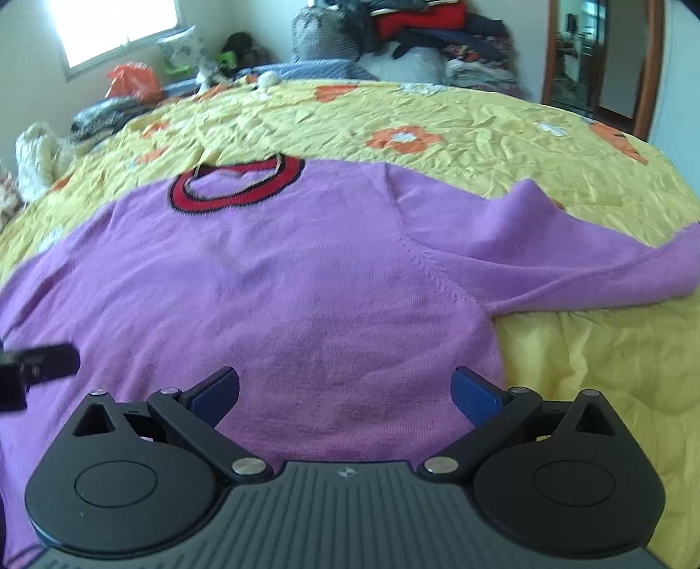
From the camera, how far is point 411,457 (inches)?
The camera is 5.5 in from point 411,457.
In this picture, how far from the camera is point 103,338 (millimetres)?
209 mm.
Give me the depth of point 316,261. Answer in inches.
Depth: 9.3 in.
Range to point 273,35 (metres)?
The camera is 2.213 m from point 273,35.
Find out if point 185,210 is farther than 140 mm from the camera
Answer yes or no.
yes
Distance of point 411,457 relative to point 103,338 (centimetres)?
I get 24.1 cm.
